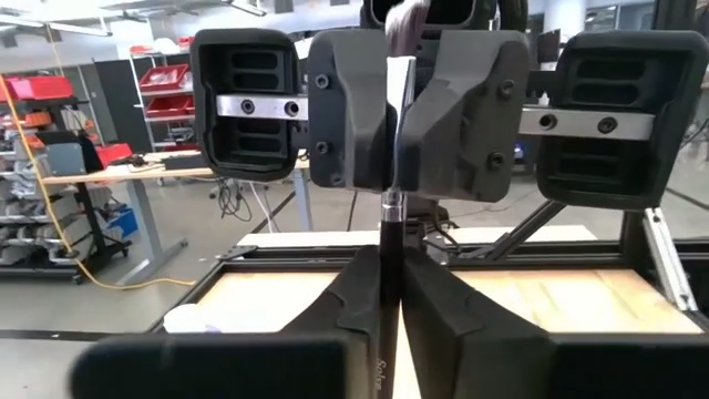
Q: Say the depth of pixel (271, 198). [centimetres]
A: About 379.9 centimetres.
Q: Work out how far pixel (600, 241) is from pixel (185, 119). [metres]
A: About 4.776 metres.
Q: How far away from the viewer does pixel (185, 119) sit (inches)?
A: About 176.9 inches.
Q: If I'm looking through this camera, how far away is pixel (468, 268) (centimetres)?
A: About 62.8 centimetres.
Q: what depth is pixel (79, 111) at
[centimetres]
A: About 239.1 centimetres.
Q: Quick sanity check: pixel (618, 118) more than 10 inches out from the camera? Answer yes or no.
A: No.
